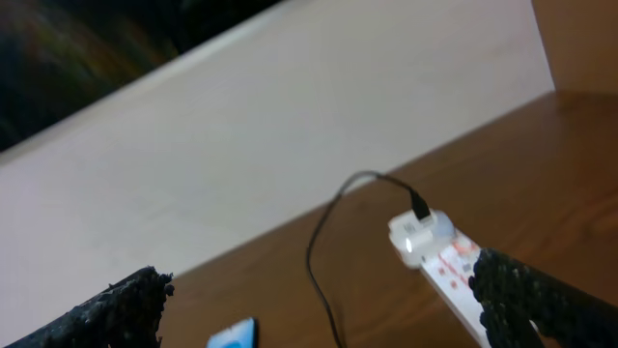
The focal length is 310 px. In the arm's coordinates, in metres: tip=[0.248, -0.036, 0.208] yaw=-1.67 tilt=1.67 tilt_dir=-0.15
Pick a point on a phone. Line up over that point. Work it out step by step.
Phone: pixel (243, 333)
Spot straight below the gripper: below the picture
Gap right in the picture ≈ -0.180 m
Gap up in the picture ≈ 0.238 m
Picture right, in the arm's axes = (cos(yaw), sin(yaw)) = (cos(-1.67), sin(-1.67)) = (-0.099, -0.995)
Picture up, in the arm's axes = (-sin(yaw), cos(yaw)) = (0.995, -0.099)
Move = gap right * picture right + gap up * picture up = -0.180 * (-0.099, -0.995) + 0.238 * (0.995, -0.099) = (0.255, 0.156) m
New position = tip + move = (0.248, -0.036) + (0.255, 0.156) = (0.503, 0.120) m
Distance to move = sqrt(0.255^2 + 0.156^2) = 0.299 m
Lined up before the move (within 0.02 m)? 0.299 >= 0.02, so no
